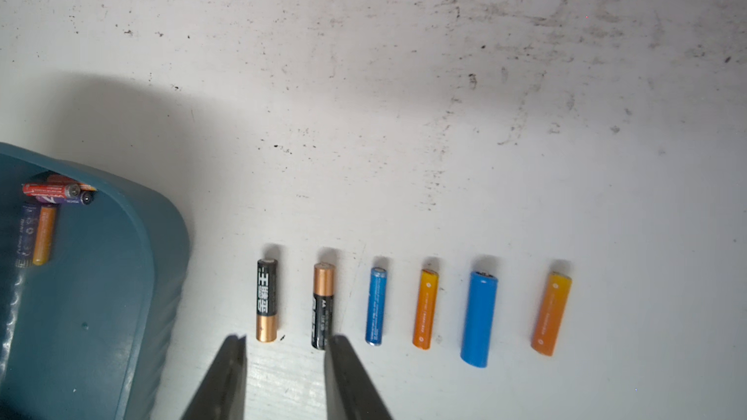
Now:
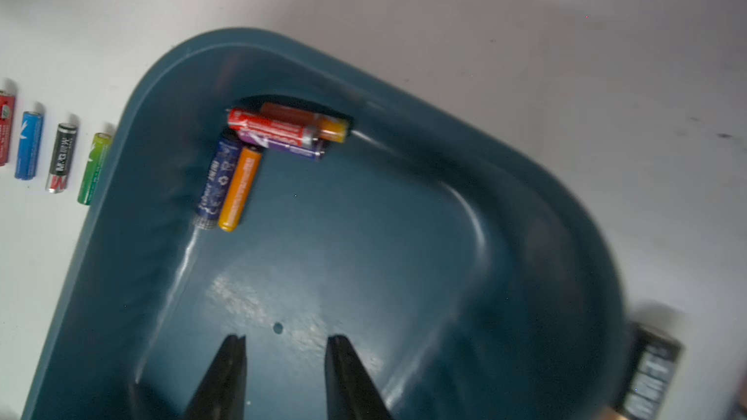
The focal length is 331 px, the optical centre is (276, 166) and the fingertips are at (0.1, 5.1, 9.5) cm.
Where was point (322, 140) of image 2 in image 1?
[85, 191]
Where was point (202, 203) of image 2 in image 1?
[18, 249]
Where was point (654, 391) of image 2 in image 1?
[266, 293]
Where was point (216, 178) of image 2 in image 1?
[24, 230]
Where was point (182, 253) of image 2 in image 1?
[13, 290]
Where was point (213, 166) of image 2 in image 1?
[21, 222]
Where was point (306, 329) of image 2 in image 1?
[98, 323]
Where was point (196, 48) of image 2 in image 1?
out of view
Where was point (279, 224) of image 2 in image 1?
[73, 252]
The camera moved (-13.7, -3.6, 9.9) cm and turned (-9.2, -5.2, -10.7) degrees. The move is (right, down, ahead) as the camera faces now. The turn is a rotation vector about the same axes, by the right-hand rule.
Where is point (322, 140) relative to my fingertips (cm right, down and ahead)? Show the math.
Same point in image 1: (85, 191)
Lens distortion: small
Without the rotation = (85, 191) rotated by (9.2, 5.2, 10.7) degrees = (125, 106)
Parallax in x = 125 - 322 = -197 px
Pixels from centre = 125 - 276 = -151 px
Depth = (focal length · move right - pixels from centre · move ahead) / parallax = (331 · (-13.7) - (-151) · 9.9) / (-197) = (-4534.7 - (-1494.9)) / (-197) = -3039.8 / (-197) = 15.4 cm
Right of the camera = (x - centre x) · depth / focal length = (322 - 276) · 15.4 / 331 = 2.1 cm
Down from the camera = (y - centre y) · depth / focal length = (140 - 166) · 15.4 / 331 = -1.2 cm
Offset = (right, down, depth) - fingertips = (2.1, -1.2, 15.4) - (0.1, 5.1, 9.5) = (2.0, -6.3, 5.9) cm
Between the fingers? no
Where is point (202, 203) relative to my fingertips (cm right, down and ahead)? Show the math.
Same point in image 1: (18, 249)
Lens distortion: small
Without the rotation = (18, 249) rotated by (9.2, 5.2, 10.7) degrees = (61, 149)
Parallax in x = 61 - 202 = -141 px
Pixels from centre = 61 - 276 = -215 px
Depth = (focal length · move right - pixels from centre · move ahead) / parallax = (331 · (-13.7) - (-215) · 9.9) / (-141) = (-4534.7 - (-2128.5)) / (-141) = -2406.2 / (-141) = 17.1 cm
Right of the camera = (x - centre x) · depth / focal length = (202 - 276) · 17.1 / 331 = -3.8 cm
Down from the camera = (y - centre y) · depth / focal length = (203 - 166) · 17.1 / 331 = 1.9 cm
Offset = (right, down, depth) - fingertips = (-3.8, 1.9, 17.1) - (0.1, 5.1, 9.5) = (-3.9, -3.2, 7.6) cm
Between the fingers? no
